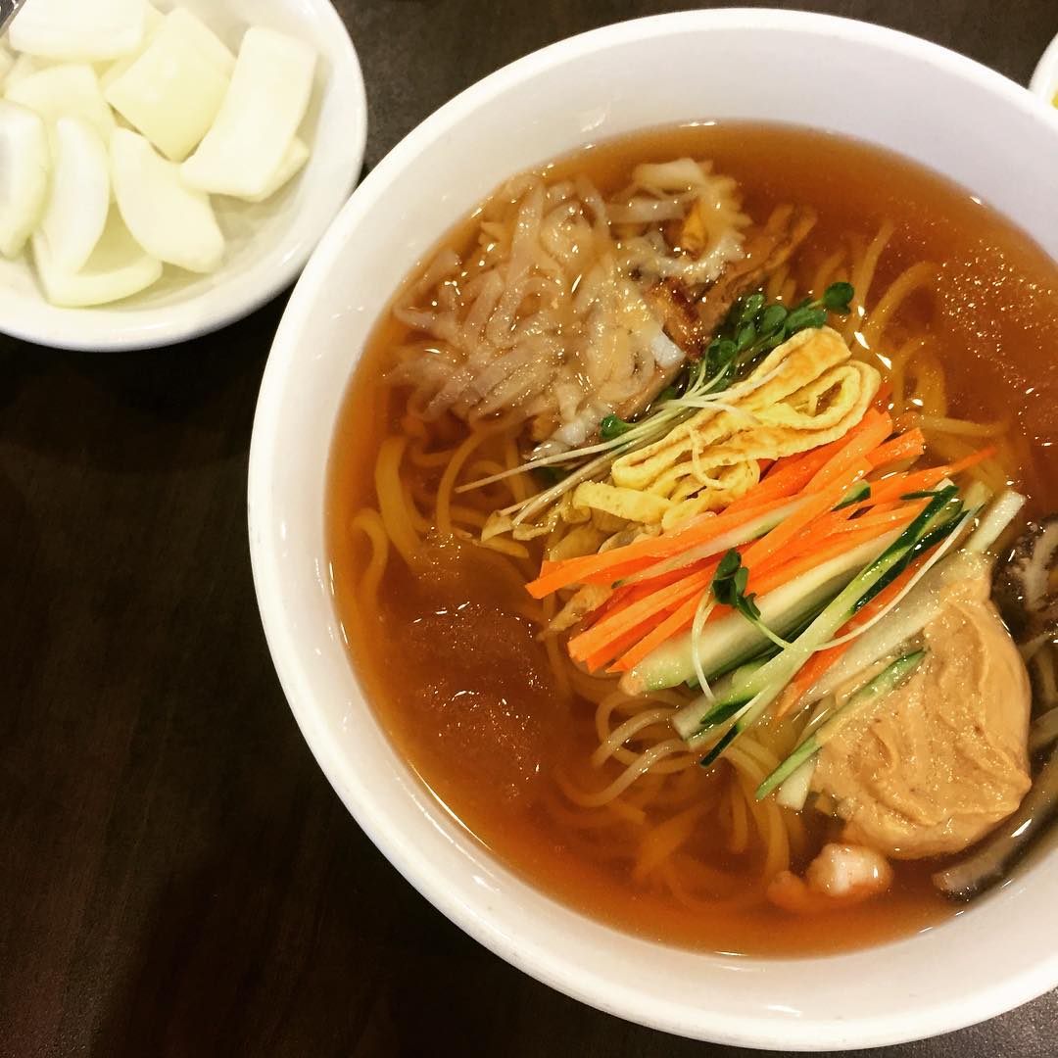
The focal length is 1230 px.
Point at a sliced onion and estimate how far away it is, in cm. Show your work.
Position in the image: (256, 117)
Edges: (218, 193), (292, 38)
Size in the image = sqrt((292 - 218)^2 + (193 - 38)^2) = 172 px
Actual size: about 3.7 cm
Distance from the camera = focal length * actual size / size in the image = 1230 * 3.7 / 172 = 26.5 cm
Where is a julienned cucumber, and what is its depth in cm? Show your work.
Position in the image: (825, 625)
Edges: (702, 765), (956, 490)
Size in the image = sqrt((956 - 702)^2 + (765 - 490)^2) = 374 px
Actual size: about 7.2 cm
Distance from the camera = focal length * actual size / size in the image = 1230 * 7.2 / 374 = 23.7 cm
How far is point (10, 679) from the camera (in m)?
0.270
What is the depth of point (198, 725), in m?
0.265
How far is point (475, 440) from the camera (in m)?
0.258
